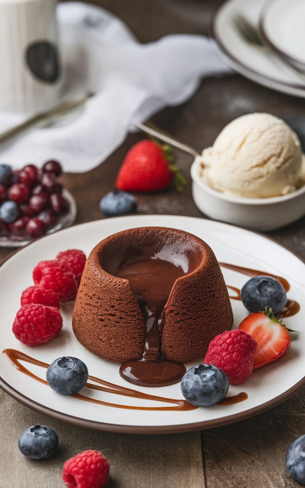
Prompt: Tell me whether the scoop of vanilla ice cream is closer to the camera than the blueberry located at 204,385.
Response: No.

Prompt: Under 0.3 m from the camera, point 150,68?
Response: No.

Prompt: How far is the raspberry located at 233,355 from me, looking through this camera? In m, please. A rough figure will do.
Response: 0.32 m.

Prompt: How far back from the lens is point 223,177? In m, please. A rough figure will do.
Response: 0.44 m.

